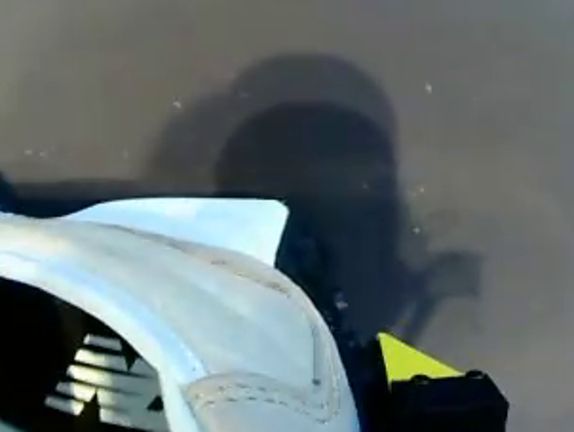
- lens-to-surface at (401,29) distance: 148 millimeters
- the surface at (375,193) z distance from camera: 153 millimeters
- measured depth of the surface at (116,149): 156 millimeters
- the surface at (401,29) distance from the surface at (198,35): 85 millimeters
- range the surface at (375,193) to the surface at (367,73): 48 millimeters
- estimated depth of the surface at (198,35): 152 millimeters
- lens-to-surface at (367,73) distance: 150 millimeters
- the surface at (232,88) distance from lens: 153 millimeters
